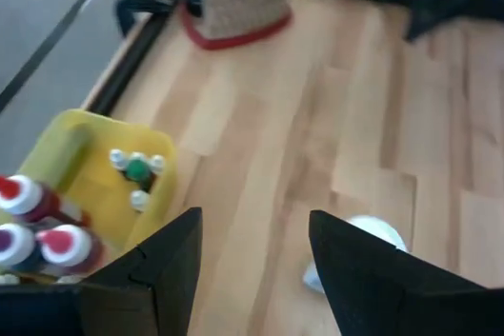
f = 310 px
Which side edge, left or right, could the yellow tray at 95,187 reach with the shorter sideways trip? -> left
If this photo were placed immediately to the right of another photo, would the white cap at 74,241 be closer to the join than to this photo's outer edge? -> yes
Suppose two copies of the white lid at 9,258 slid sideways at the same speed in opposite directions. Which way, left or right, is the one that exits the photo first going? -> left
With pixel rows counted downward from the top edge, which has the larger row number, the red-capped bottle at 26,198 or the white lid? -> the white lid
